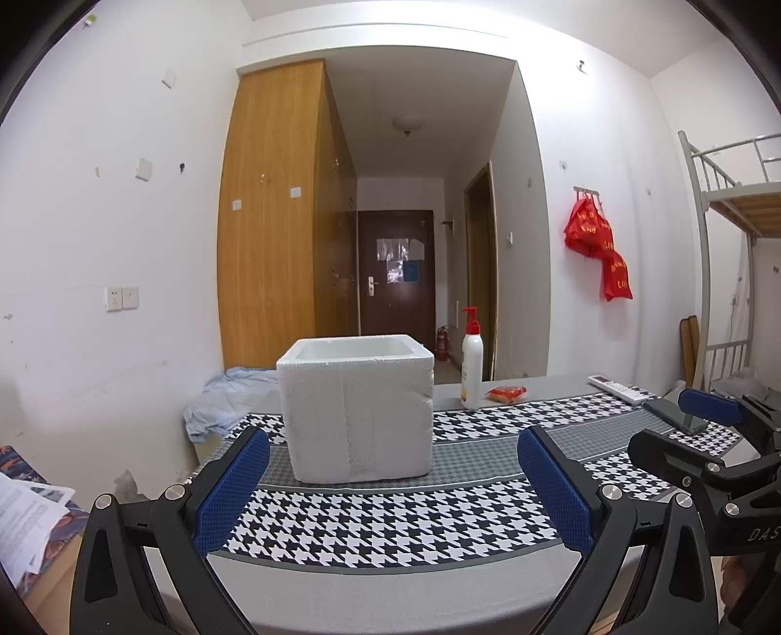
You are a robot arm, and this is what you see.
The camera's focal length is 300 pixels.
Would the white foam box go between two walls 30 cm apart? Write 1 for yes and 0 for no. 1
